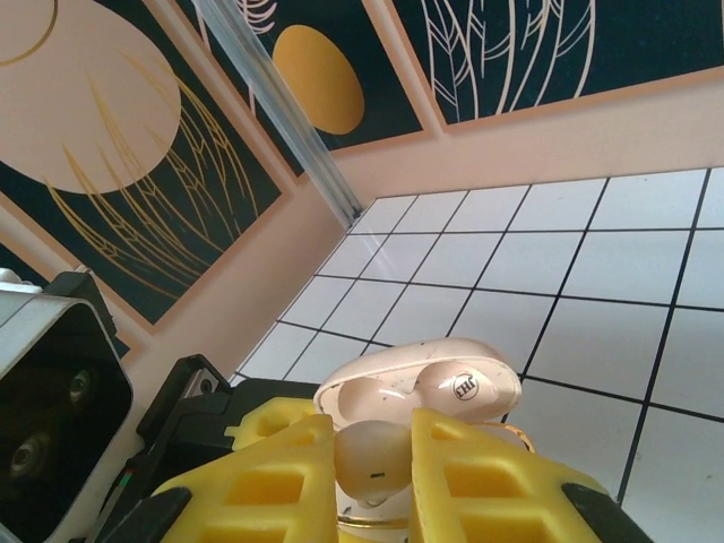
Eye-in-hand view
Operator: Distance of the surface at (x=430, y=239) from the lens? Reply in plain English.
Robot: Relative to the camera, the surface at (x=430, y=239) sits at a depth of 65.1 cm.
Operator: What distance is the surface at (x=627, y=170) from the camera at? Reply in plain English.
Robot: In camera coordinates, the surface at (x=627, y=170) has a depth of 53.1 cm.
Operator: Estimate the camera's range to the surface at (x=264, y=299). Reply in plain English.
Robot: Measured from the camera, the surface at (x=264, y=299) is 77.1 cm away.
Operator: Estimate, in the real 3D scene, the distance from the surface at (x=264, y=299) to the surface at (x=541, y=365). Reply in plain English.
Robot: The real-world distance between the surface at (x=264, y=299) and the surface at (x=541, y=365) is approximately 49.3 cm.
Operator: Need depth of the surface at (x=67, y=216) from the camera. Reply in plain English.
Robot: The surface at (x=67, y=216) lies at roughly 56.9 cm from the camera.
Operator: Which is the closer of the two, the surface at (x=536, y=222) or the surface at (x=541, y=365)? Reply in plain English.
Robot: Of the two, the surface at (x=536, y=222) and the surface at (x=541, y=365), the one nearest the camera is the surface at (x=541, y=365).
Operator: In this image, is the surface at (x=285, y=307) over 50 cm away from the camera?
Robot: yes
Operator: I want to know how far the surface at (x=430, y=239) is from the surface at (x=627, y=170). Reply in plain English.
Robot: The surface at (x=430, y=239) and the surface at (x=627, y=170) are 26.0 cm apart.
